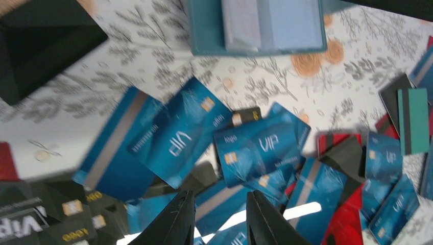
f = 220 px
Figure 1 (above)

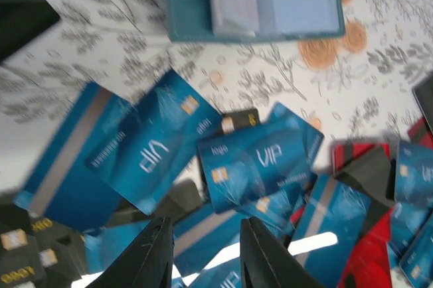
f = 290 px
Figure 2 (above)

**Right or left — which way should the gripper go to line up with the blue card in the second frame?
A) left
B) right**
B

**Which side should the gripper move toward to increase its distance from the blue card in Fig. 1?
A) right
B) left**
B

